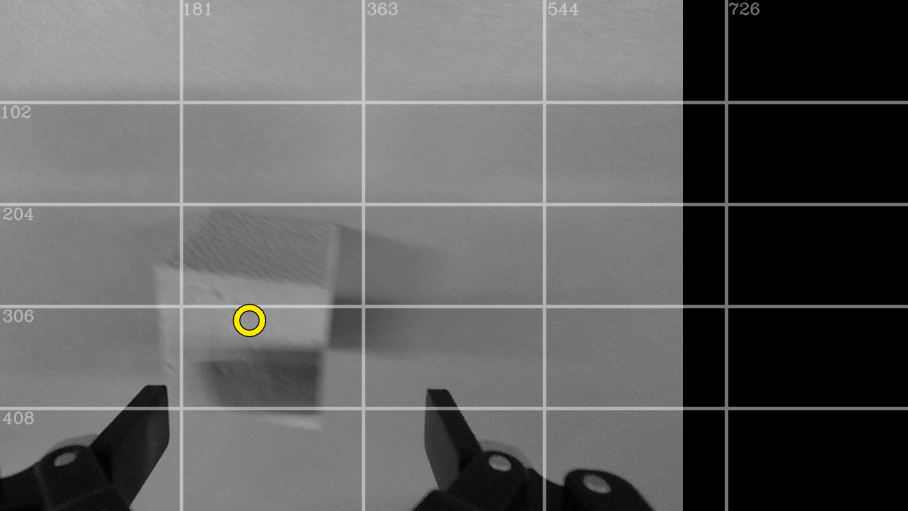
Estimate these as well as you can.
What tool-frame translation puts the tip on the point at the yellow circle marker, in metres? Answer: Left 0.015 meters / up 0.038 meters / back 0.012 meters.
